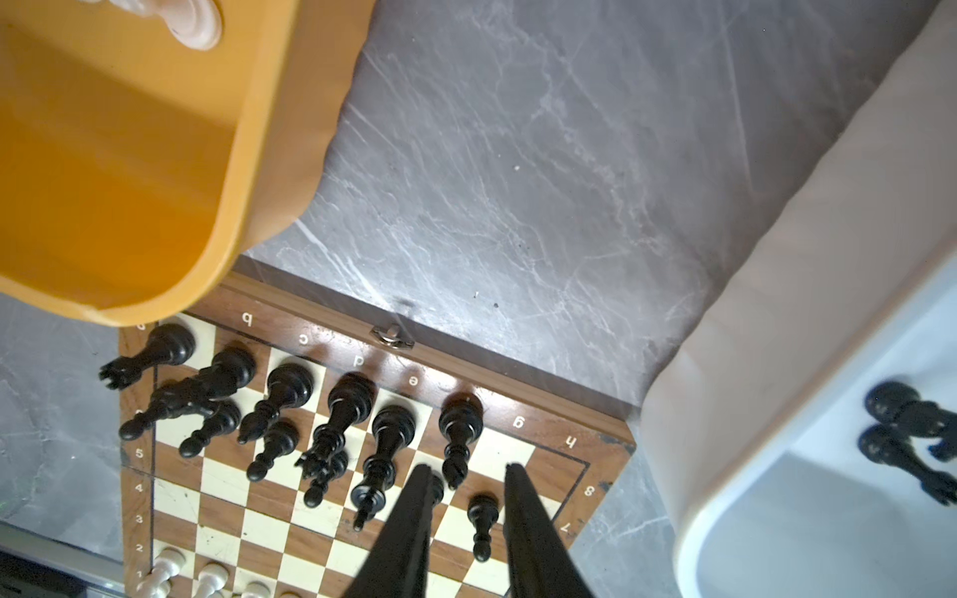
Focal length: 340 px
Hooking the white tub at 777,311 and towing it leftward across the picture would take it which way, toward the centre or away from the centre? -> toward the centre
Which direction, right or left, would a camera pan that heads toward the board at 289,523? -> left
